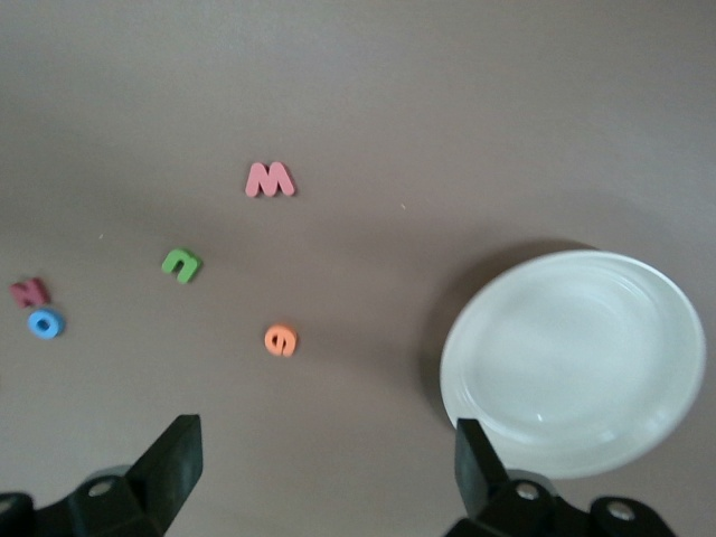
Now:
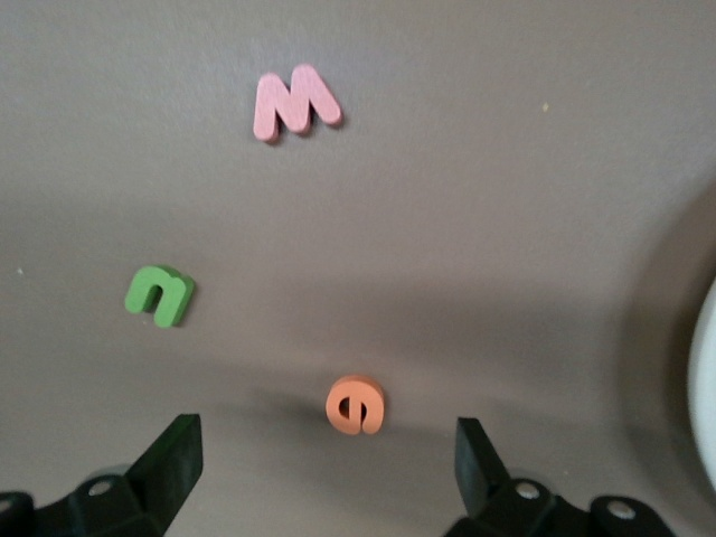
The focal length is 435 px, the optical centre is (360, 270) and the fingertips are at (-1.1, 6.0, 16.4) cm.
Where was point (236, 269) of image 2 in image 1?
[226, 258]
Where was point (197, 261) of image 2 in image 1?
[205, 250]
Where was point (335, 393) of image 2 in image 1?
[270, 331]
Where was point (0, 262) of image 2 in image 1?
[89, 229]
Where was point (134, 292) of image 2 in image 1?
[168, 262]
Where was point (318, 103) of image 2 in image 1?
[282, 183]
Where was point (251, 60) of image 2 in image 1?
[249, 150]
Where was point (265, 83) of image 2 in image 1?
[255, 167]
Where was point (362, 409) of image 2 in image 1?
[283, 343]
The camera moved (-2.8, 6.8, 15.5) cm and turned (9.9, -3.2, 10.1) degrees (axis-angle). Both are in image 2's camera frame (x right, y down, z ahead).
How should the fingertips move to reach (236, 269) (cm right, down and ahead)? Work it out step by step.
Same point in image 1: (226, 258)
Lens distortion: small
Without the rotation = (226, 258) rotated by (-9.9, 3.2, -10.1) degrees = (257, 355)
Parallax in y = 355 - 269 = 86 px
Pixels from centre = 355 - 270 = 85 px
Depth = (focal length · move down - pixels from centre · move ahead) / parallax = (435 · 6.8 - 85 · 15.5) / 86 = (2958 - 1317.5) / 86 = 1640.5 / 86 = 19.1 cm
Right of the camera = (x - centre x) · depth / focal length = (236 - 360) · 19.1 / 435 = -5.4 cm
Down from the camera = (y - centre y) · depth / focal length = (269 - 270) · 19.1 / 435 = 0.0 cm
From the fingertips = (right, down, depth) - fingertips = (-5.4, 0.0, 19.1) - (-1.1, 6.0, 16.4) = (-4.3, -6.0, 2.7) cm
If I closed now, would that point be between the fingertips? no
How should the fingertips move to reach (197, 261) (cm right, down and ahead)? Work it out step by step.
Same point in image 1: (205, 250)
Lens distortion: small
Without the rotation = (205, 250) rotated by (-9.9, 3.2, -10.1) degrees = (236, 350)
Parallax in y = 350 - 261 = 89 px
Pixels from centre = 350 - 270 = 80 px
Depth = (focal length · move down - pixels from centre · move ahead) / parallax = (435 · 6.8 - 80 · 15.5) / 89 = (2958 - 1240) / 89 = 1718 / 89 = 19.3 cm
Right of the camera = (x - centre x) · depth / focal length = (197 - 360) · 19.3 / 435 = -7.2 cm
Down from the camera = (y - centre y) · depth / focal length = (261 - 270) · 19.3 / 435 = -0.4 cm
From the fingertips = (right, down, depth) - fingertips = (-7.2, -0.4, 19.3) - (-1.1, 6.0, 16.4) = (-6.1, -6.4, 2.9) cm
If I closed now, would that point be between the fingertips? no
